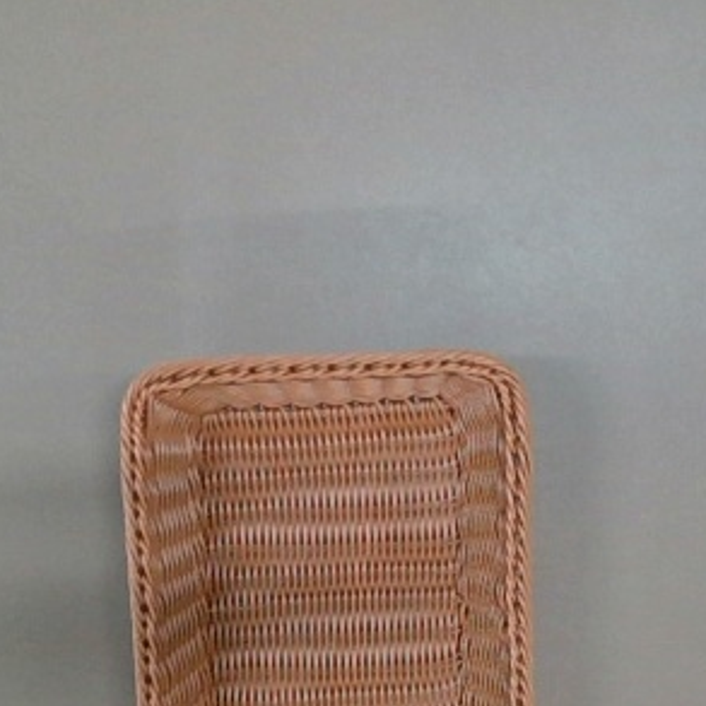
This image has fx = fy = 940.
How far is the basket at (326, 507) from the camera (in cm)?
57.6
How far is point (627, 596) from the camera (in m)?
0.633
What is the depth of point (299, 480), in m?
0.616
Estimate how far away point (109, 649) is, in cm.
62.5
